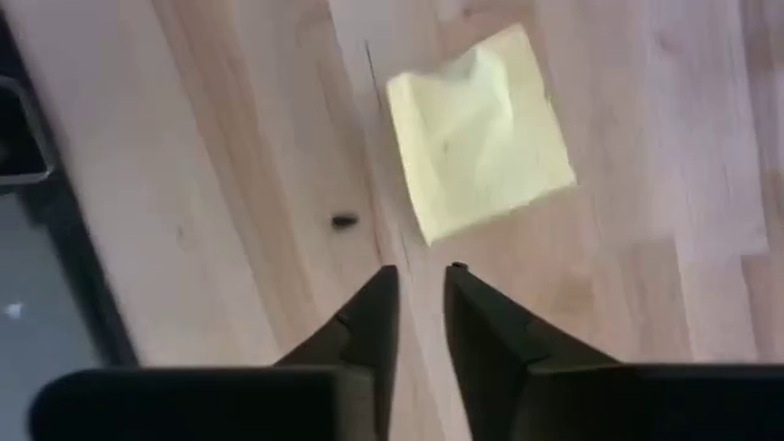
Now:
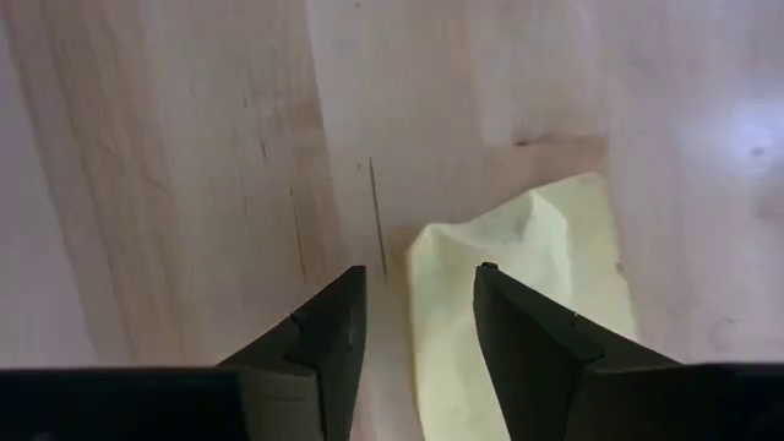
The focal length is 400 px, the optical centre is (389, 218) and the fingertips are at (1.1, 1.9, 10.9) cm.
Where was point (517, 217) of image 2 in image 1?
[466, 65]
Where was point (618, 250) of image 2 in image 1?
[543, 82]
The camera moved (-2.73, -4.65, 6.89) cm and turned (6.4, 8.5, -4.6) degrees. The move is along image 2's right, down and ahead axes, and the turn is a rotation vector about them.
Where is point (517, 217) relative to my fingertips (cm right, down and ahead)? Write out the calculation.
In image 1: (466, 65)
Lens distortion: small
With the camera's turn undone = (466, 65) rotated by (-6.4, -8.5, 4.6) degrees = (414, 121)
Disparity in x = 414 − 517 = -103 px
Pixels from centre = 414 − 389 = 25 px
Depth = (focal length × move right − pixels from centre × move ahead) ÷ disparity = (400 × (-2.73) − 25 × 6.89) ÷ (-103) = (-1092 − 172.25) ÷ (-103) = -1264.25 ÷ (-103) = 12.3 cm
Right of the camera = (x − centre x) × depth ÷ focal length = (517 − 389) × 12.3 ÷ 400 = 3.9 cm
Down from the camera = (y − centre y) × depth ÷ focal length = (217 − 218) × 12.3 ÷ 400 = 0.0 cm
From the fingertips = (right, down, depth) − fingertips = (3.9, 0.0, 12.3) − (1.1, 1.9, 10.9) = (2.8, -1.9, 1.4) cm
Between the fingers? no
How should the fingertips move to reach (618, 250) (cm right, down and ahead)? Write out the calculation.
In image 1: (543, 82)
Lens distortion: small
With the camera's turn undone = (543, 82) rotated by (-6.4, -8.5, 4.6) degrees = (483, 145)
Disparity in x = 483 − 618 = -135 px
Pixels from centre = 483 − 389 = 94 px
Depth = (focal length × move right − pixels from centre × move ahead) ÷ disparity = (400 × (-2.73) − 94 × 6.89) ÷ (-135) = (-1092 − 647.66) ÷ (-135) = -1739.66 ÷ (-135) = 12.9 cm
Right of the camera = (x − centre x) × depth ÷ focal length = (618 − 389) × 12.9 ÷ 400 = 7.4 cm
Down from the camera = (y − centre y) × depth ÷ focal length = (250 − 218) × 12.9 ÷ 400 = 1.0 cm
From the fingertips = (right, down, depth) − fingertips = (7.4, 1.0, 12.9) − (1.1, 1.9, 10.9) = (6.3, -0.9, 2.0) cm
Between the fingers? no
